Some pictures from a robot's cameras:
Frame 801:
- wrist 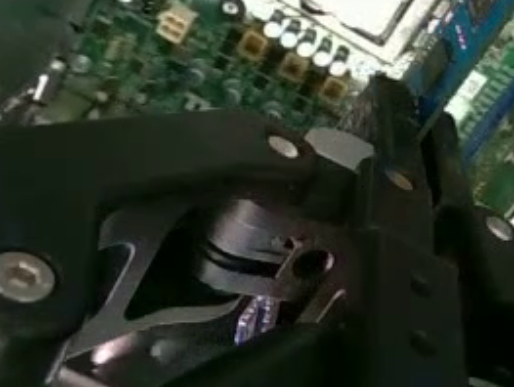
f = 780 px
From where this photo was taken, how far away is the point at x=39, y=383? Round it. 8 centimetres
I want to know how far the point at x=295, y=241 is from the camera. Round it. 12 centimetres
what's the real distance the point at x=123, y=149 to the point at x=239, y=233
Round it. 2 centimetres
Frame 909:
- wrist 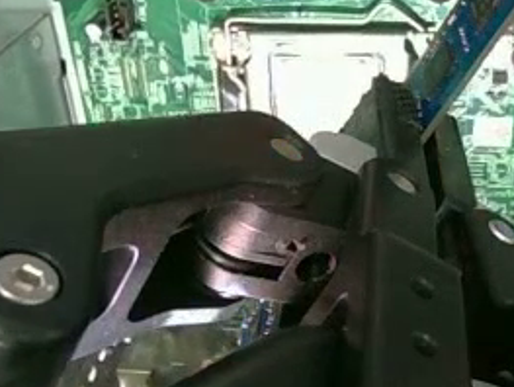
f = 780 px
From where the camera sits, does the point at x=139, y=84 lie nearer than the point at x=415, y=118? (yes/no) no
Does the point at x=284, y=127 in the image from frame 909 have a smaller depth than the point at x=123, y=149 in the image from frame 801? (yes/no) no
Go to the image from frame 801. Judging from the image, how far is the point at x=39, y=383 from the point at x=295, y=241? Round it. 5 centimetres
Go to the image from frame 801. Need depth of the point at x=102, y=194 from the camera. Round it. 9 centimetres
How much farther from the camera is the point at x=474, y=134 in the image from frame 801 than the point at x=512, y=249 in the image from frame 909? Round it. 19 centimetres
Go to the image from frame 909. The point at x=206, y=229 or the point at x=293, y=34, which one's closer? the point at x=206, y=229
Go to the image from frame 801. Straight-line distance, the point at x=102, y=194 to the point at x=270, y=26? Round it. 22 centimetres
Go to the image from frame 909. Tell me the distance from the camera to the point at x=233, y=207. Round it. 11 centimetres
